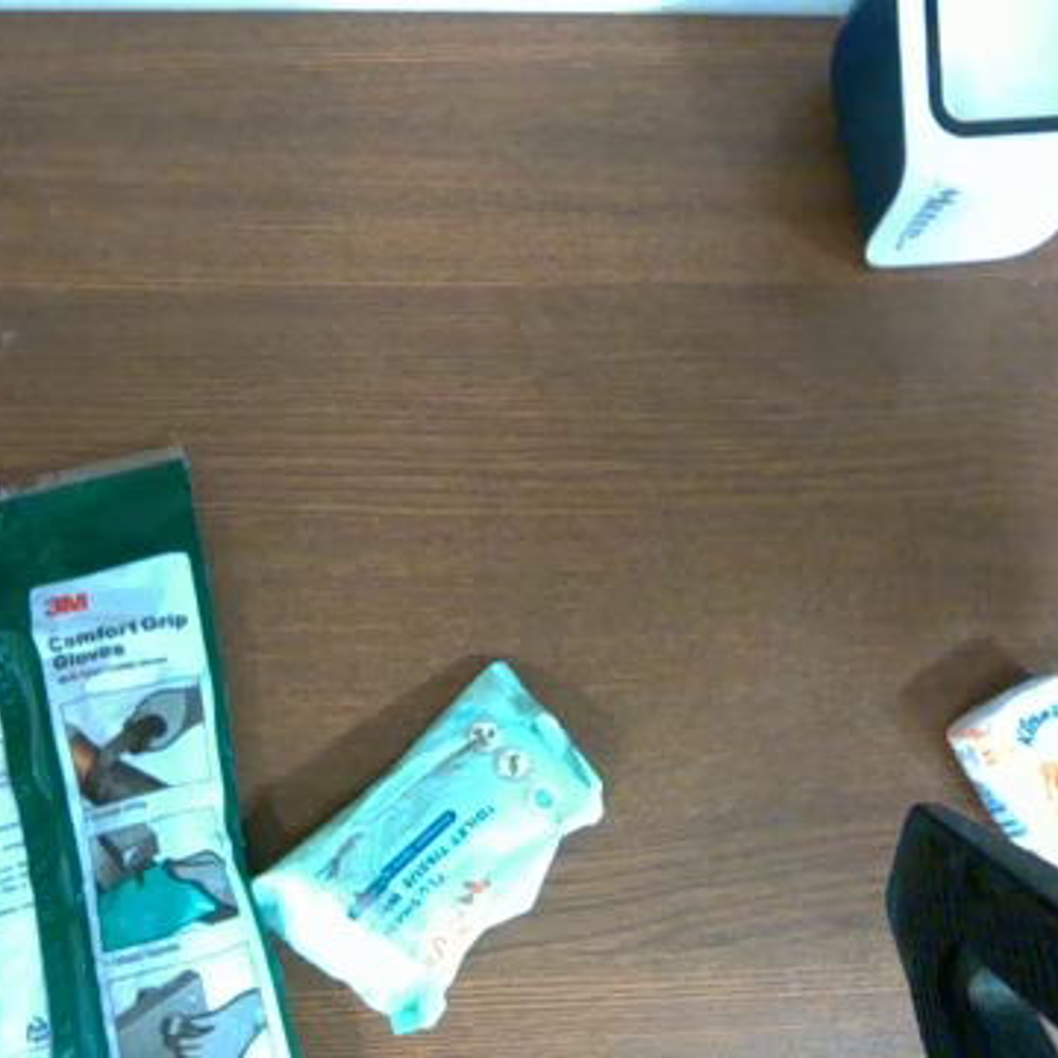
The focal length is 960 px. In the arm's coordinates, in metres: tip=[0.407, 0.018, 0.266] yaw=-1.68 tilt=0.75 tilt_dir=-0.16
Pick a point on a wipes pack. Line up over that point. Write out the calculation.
Wipes pack: pixel (421, 868)
Spot straight below the gripper: (393, 830)
Offset right in the image: about 0.010 m
Offset up in the image: about -0.012 m
Image right, in the arm's axes = (cos(yaw), sin(yaw)) = (cos(-1.68), sin(-1.68)) = (-0.109, -0.994)
Image up, in the arm's axes = (-sin(yaw), cos(yaw)) = (0.994, -0.109)
Move = offset right * image right + offset up * image up = 0.010 * (-0.109, -0.994) + (-0.012) * (0.994, -0.109) = (-0.013, -0.009) m
Goal = tip + move = (0.407, 0.018) + (-0.013, -0.009) = (0.394, 0.009) m
Distance to move = sqrt((-0.013)^2 + (-0.009)^2) = 0.016 m
Already lined up (within 0.02 m)? 0.016 < 0.02, so yes
